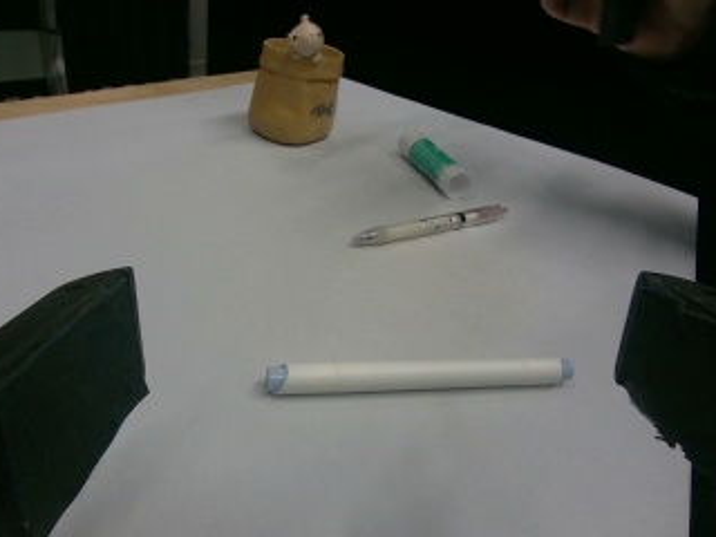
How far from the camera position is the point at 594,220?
1.398ft

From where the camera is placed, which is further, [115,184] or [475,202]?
[475,202]

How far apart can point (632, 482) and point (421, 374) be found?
0.094m

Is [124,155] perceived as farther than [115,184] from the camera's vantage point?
Yes

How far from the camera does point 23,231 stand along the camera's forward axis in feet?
0.852

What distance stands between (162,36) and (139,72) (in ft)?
0.686

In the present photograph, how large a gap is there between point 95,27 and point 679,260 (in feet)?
7.955

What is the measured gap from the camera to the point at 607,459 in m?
0.210

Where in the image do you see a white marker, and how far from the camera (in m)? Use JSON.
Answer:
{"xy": [415, 377], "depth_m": 0.215}

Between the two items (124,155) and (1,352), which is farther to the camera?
(124,155)

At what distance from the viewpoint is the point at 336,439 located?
0.622 feet

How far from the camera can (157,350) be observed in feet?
0.685

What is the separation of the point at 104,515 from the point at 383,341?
139 mm

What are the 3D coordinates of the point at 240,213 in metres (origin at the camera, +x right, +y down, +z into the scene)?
(-0.079, -0.037, 0.322)

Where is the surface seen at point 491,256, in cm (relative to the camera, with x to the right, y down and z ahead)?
(9.1, -0.8, 33.9)

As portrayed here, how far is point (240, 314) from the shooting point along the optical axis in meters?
0.239

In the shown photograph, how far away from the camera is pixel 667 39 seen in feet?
1.178

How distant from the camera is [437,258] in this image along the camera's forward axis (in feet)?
1.059
